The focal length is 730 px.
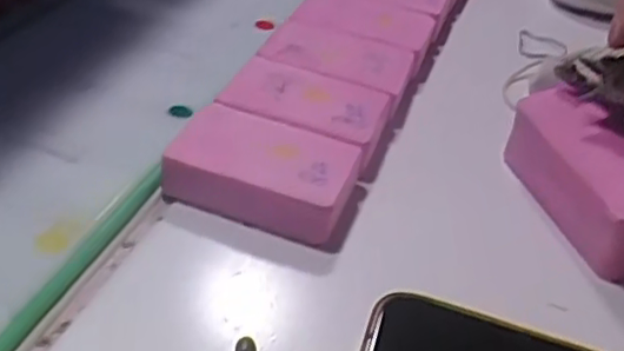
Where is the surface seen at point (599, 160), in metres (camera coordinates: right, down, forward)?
(0.105, -0.006, 0.287)

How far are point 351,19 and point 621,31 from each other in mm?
132

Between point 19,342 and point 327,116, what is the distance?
153 mm

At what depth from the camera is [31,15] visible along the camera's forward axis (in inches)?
14.77

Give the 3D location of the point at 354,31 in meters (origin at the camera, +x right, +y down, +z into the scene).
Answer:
(0.021, -0.071, 0.367)

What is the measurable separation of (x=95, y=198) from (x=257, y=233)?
61 millimetres

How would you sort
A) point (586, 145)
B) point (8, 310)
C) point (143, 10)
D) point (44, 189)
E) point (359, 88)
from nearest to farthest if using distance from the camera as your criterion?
point (8, 310) → point (44, 189) → point (586, 145) → point (359, 88) → point (143, 10)

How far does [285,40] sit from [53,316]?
0.181 metres

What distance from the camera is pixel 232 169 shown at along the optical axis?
0.268 metres

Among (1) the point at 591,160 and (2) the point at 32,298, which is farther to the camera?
(1) the point at 591,160

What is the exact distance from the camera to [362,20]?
0.374 m

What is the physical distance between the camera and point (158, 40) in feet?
1.176

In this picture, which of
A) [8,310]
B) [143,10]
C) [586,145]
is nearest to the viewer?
[8,310]

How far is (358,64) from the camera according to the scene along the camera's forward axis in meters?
0.347

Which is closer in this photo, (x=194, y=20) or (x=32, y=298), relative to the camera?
(x=32, y=298)

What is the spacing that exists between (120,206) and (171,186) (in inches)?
0.90

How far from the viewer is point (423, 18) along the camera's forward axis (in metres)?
0.390

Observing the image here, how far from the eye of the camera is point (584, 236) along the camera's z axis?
0.280 metres

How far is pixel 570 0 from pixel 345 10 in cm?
15.1

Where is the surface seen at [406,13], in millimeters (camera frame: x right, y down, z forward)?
(48, -84, 387)

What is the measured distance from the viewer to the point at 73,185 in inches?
10.48

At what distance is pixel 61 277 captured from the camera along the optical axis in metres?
0.233

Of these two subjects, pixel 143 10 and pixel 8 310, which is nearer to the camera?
pixel 8 310
